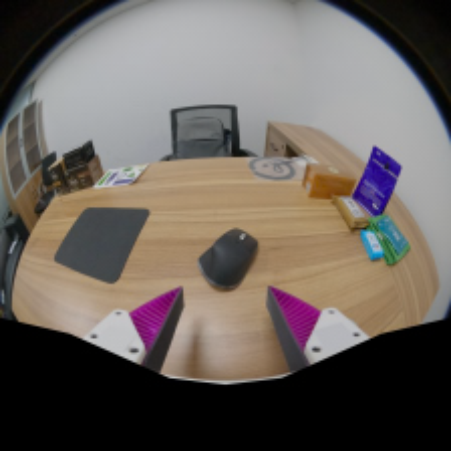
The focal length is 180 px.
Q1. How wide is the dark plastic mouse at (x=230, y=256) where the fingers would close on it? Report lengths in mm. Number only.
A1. 70

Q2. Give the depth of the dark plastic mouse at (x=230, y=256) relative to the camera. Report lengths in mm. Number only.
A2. 263

